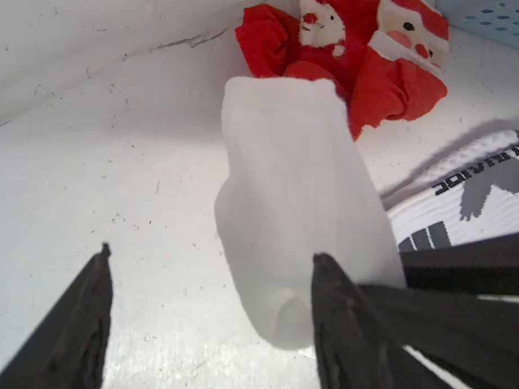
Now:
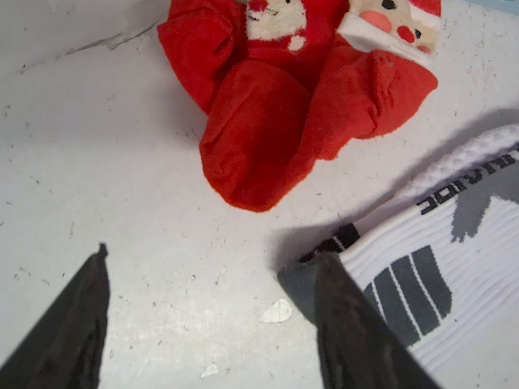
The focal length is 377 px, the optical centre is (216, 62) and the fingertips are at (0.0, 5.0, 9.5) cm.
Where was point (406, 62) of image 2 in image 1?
[423, 70]
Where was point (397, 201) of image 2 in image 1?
[415, 184]
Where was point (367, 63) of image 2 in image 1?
[394, 67]
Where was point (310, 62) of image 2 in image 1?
[349, 66]
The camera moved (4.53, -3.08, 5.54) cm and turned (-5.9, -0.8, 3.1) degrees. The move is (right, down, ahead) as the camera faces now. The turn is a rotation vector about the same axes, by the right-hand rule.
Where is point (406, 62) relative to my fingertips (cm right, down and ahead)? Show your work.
In image 1: (423, 70)
Lens distortion: small
Without the rotation = (423, 70) rotated by (5.9, 0.8, -3.1) degrees = (430, 20)
Shift in y = 20 - 62 = -42 px
Pixels from centre = 20 - 62 = -42 px
Depth = (focal length * move down - pixels from centre * move ahead) / shift = (377 * (-3.08) - (-42) * 5.54) / (-42) = (-1161.16 - (-232.68)) / (-42) = -928.48 / (-42) = 22.1 cm
Right of the camera = (x - centre x) * depth / focal length = (406 - 216) * 22.1 / 377 = 11.1 cm
Down from the camera = (y - centre y) * depth / focal length = (62 - 62) * 22.1 / 377 = 0.0 cm
From the fingertips = (right, down, depth) - fingertips = (11.1, 0.0, 22.1) - (0.0, 5.0, 9.5) = (11.1, -5.0, 12.6) cm
Is that point where the fingertips would close? no
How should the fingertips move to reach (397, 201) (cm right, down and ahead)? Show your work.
In image 1: (415, 184)
Lens distortion: small
Without the rotation = (415, 184) rotated by (5.9, 0.8, -3.1) degrees = (422, 132)
Shift in y = 132 - 201 = -69 px
Pixels from centre = 132 - 62 = 70 px
Depth = (focal length * move down - pixels from centre * move ahead) / shift = (377 * (-3.08) - 70 * 5.54) / (-69) = (-1161.16 - 387.8) / (-69) = -1548.96 / (-69) = 22.4 cm
Right of the camera ≈ 10.8 cm
Down from the camera ≈ 7.7 cm
From the fingertips = (right, down, depth) - fingertips = (10.8, 7.7, 22.4) - (0.0, 5.0, 9.5) = (10.8, 2.7, 12.9) cm
Is that point where the fingertips would close? no
